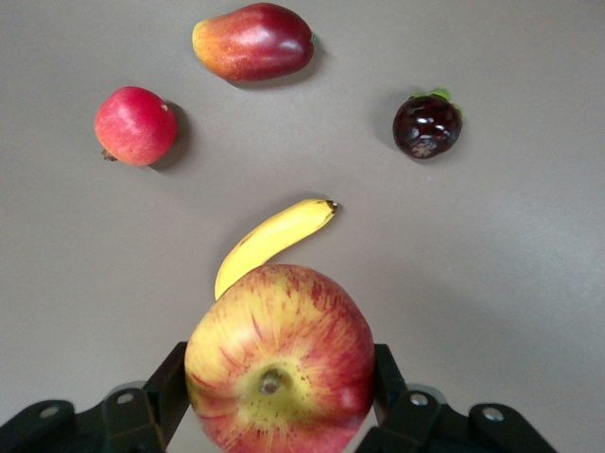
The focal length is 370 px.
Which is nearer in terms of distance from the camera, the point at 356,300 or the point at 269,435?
the point at 269,435

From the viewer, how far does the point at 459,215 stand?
384mm

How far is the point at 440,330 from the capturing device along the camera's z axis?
0.409 metres

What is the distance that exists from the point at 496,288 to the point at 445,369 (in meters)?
0.110

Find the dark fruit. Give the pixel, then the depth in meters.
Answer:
(425, 125), 0.327 meters

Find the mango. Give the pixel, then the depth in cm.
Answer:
(253, 40), 33.5 cm

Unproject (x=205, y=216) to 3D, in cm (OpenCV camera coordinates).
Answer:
(-11.8, -1.7, 43.3)

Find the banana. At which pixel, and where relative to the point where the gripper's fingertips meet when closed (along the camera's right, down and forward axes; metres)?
[275,241], offset (-0.021, -0.051, 0.219)

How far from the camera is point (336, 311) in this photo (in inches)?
5.14

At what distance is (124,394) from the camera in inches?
4.36

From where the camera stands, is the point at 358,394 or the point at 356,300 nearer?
the point at 358,394

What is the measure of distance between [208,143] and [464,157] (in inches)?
10.92

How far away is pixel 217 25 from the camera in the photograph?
0.346 meters

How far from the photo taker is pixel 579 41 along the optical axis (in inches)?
13.26

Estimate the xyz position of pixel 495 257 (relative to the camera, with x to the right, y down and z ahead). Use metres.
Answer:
(0.201, 0.028, 0.385)

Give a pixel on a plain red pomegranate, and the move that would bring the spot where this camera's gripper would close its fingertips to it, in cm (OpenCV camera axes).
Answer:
(135, 125), offset (-15.6, -16.5, 19.2)

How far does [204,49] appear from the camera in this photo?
35.4 cm

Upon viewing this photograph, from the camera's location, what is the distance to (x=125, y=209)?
448 mm

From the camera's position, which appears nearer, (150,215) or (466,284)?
(466,284)

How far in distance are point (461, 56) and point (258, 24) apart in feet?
0.649

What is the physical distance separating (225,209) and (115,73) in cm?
20.1
